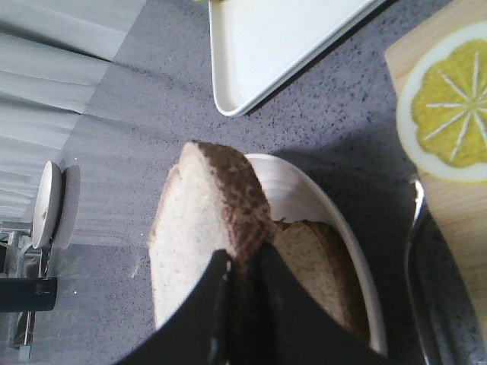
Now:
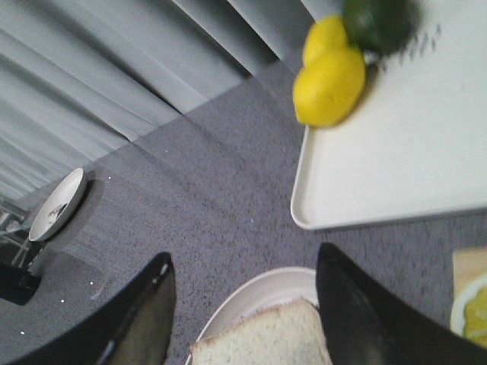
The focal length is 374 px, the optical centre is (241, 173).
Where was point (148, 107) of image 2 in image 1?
[73, 69]
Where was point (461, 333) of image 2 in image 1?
[414, 147]
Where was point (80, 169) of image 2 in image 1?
[49, 163]
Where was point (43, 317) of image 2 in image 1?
[65, 313]
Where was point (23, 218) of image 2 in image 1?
[29, 231]
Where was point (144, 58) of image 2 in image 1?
[34, 13]
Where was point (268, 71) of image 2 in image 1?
out of view
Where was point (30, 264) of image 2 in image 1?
[45, 269]
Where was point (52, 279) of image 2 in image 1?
[62, 275]
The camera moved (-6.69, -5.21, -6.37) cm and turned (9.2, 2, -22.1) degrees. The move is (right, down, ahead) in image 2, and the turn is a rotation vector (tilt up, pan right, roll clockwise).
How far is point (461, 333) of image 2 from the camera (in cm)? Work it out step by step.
Same point in image 1: (414, 147)
Lens distortion: small
Corrected for the turn = (414, 147) rotated by (-9.2, -2, 22.1) degrees = (387, 270)
Disparity in x = 387 − 461 = -74 px
Pixels from centre = 387 − 241 = 146 px
Depth = (focal length × move right − pixels from centre × move ahead) ÷ disparity = (374 × (-6.69) − 146 × (-6.37)) ÷ (-74) = (-2502.06 − (-930.02)) ÷ (-74) = -1572.04 ÷ (-74) = 21.2 cm
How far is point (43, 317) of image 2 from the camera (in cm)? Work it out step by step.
Same point in image 1: (65, 313)
Lens distortion: small
Corrected for the turn = (65, 313) rotated by (-9.2, -2, 22.1) degrees = (-18, 300)
Disparity in x = -18 − 43 = -61 px
Pixels from centre = -18 − 241 = -259 px
Depth = (focal length × move right − pixels from centre × move ahead) ÷ disparity = (374 × (-6.69) − (-259) × (-6.37)) ÷ (-61) = (-2502.06 − 1649.83) ÷ (-61) = -4151.89 ÷ (-61) = 68.1 cm
